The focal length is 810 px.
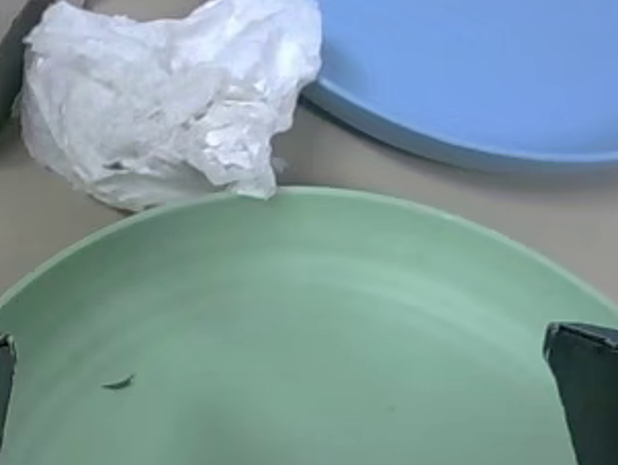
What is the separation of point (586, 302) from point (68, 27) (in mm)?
146

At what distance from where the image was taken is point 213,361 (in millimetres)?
190

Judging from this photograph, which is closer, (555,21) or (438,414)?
(438,414)

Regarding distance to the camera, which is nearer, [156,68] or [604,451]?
[604,451]

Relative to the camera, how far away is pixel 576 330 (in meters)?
0.103

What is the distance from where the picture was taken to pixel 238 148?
0.639 ft

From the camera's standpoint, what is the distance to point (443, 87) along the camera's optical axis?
0.852 ft

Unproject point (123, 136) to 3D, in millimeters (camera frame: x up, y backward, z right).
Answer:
(24, -198, -46)

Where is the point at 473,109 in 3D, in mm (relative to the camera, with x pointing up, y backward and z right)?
(37, -258, 49)

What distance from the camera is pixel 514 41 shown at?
0.914 feet

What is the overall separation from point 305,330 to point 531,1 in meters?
0.157

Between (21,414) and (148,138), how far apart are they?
0.243 feet

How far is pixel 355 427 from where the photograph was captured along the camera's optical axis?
0.190m

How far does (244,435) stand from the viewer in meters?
0.182

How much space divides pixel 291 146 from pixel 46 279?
8.5cm

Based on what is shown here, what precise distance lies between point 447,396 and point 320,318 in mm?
36

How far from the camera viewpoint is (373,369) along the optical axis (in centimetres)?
20.0

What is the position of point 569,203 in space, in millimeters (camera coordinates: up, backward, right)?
(8, -242, 73)

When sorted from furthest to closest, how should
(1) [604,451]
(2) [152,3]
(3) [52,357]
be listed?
1. (2) [152,3]
2. (3) [52,357]
3. (1) [604,451]

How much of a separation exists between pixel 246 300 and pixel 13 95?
0.085 metres

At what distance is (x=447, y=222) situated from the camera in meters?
0.210

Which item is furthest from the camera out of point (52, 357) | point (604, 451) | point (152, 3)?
point (152, 3)
